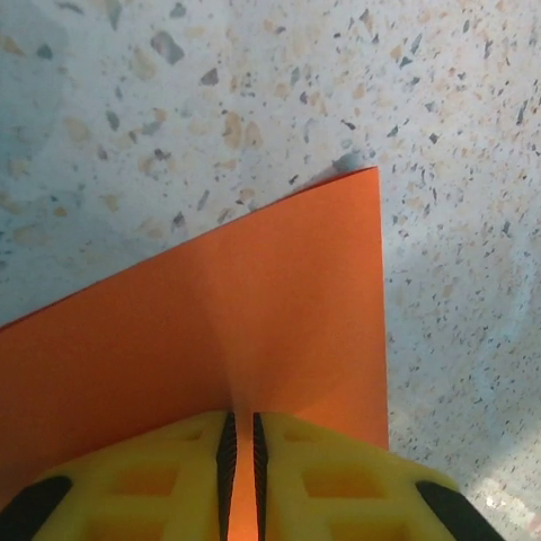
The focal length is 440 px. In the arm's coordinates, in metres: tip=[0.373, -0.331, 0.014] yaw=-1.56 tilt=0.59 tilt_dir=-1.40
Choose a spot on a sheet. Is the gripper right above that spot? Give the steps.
Sheet: at (214, 327)
Where the gripper would land: (240, 429)
Gap right in the image ≈ -0.006 m
Gap up in the image ≈ 0.027 m
Image right, in the arm's axes = (cos(yaw), sin(yaw)) = (cos(-1.56), sin(-1.56)) = (0.011, -1.000)
Image up, in the arm's axes = (-sin(yaw), cos(yaw)) = (1.000, 0.011)
Move = gap right × image right + gap up × image up = -0.006 × (0.011, -1.000) + 0.027 × (1.000, 0.011) = (0.027, 0.006) m
Goal = tip + move = (0.373, -0.331) + (0.027, 0.006) = (0.400, -0.325) m
Length of the move = √(0.027² + 0.006²) = 0.028 m
Lined up (within 0.02 m)? 0.028 ≥ 0.02, so no
